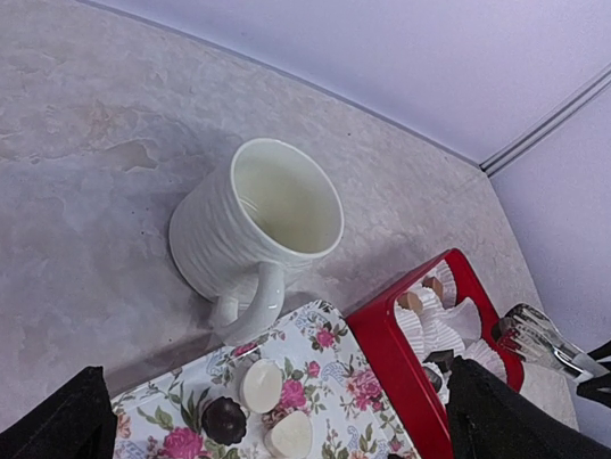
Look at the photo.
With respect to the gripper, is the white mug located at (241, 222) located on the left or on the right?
left
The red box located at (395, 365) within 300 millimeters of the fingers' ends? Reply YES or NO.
YES
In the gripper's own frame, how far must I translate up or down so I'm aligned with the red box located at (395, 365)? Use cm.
down by 16.2
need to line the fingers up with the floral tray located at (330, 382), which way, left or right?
right
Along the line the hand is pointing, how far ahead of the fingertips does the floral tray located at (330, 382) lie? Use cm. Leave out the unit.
13.2
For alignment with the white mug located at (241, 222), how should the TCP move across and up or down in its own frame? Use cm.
left by 1.9 and down by 2.7
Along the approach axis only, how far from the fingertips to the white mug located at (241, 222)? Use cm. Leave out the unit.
13.2
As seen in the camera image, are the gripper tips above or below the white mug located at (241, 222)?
below
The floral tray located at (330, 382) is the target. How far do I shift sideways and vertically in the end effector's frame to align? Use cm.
right by 4.4 and down by 17.4
